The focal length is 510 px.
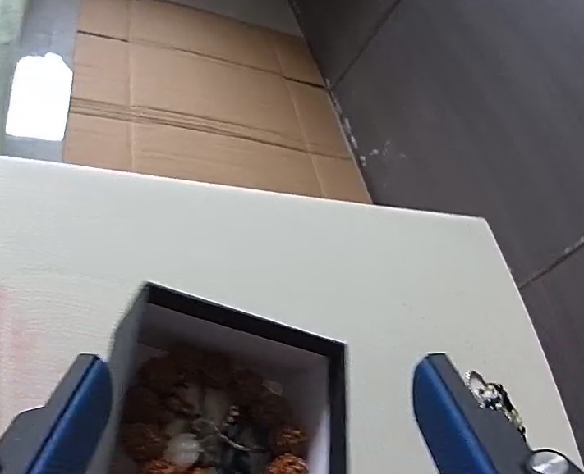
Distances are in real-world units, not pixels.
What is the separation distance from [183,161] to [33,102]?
0.308 meters

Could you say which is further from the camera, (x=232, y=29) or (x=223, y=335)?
(x=232, y=29)

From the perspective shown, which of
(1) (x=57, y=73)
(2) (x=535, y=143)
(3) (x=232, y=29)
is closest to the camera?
(2) (x=535, y=143)

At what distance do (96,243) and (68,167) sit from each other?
53 millimetres

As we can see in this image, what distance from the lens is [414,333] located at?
13.52 inches

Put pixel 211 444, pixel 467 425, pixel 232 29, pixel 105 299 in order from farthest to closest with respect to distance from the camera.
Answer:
1. pixel 232 29
2. pixel 105 299
3. pixel 211 444
4. pixel 467 425

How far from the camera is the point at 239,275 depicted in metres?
0.297

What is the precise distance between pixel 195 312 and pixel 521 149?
763 mm

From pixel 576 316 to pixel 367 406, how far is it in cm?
56.8

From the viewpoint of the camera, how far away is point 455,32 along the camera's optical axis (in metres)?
0.938

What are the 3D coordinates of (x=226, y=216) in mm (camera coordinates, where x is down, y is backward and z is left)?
(-13, -317, 41)

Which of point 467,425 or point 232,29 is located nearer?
point 467,425

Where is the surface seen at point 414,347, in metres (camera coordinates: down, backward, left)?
(0.076, -0.337, -0.085)

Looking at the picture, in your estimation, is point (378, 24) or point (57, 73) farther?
point (378, 24)

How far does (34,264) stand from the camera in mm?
231

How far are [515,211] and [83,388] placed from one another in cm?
83.7

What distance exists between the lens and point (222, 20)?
1.274m

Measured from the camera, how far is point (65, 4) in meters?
1.008

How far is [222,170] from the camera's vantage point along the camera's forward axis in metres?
0.959

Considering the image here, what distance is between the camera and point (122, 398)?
0.188m

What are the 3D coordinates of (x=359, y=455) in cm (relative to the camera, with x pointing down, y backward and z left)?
(12.5, -26.9, -4.0)

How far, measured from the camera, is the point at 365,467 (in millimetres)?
265

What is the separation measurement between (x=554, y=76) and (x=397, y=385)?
0.685 m
